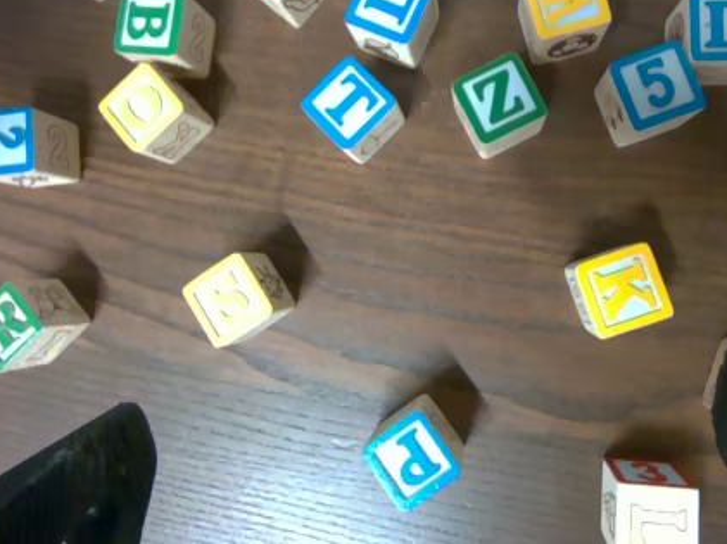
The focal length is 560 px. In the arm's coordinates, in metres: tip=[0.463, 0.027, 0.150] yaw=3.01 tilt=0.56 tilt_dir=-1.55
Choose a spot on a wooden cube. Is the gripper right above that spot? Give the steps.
Wooden cube: pixel (30, 320)
Spot straight below the gripper: (453, 351)
Offset right in the image ≈ -0.181 m
Offset up in the image ≈ 0.012 m
Image right, in the arm's axes = (cos(yaw), sin(yaw)) = (cos(3.01), sin(3.01)) = (-0.991, 0.131)
Image up, in the arm's axes = (-sin(yaw), cos(yaw)) = (-0.131, -0.991)
Move = offset right × image right + offset up × image up = -0.181 × (-0.991, 0.131) + 0.012 × (-0.131, -0.991) = (0.178, -0.036) m
New position = tip + move = (0.463, 0.027) + (0.178, -0.036) = (0.641, -0.009) m
Distance to move = √(0.178² + (-0.036)²) = 0.182 m
Lined up (within 0.02 m)? 0.182 ≥ 0.02, so no
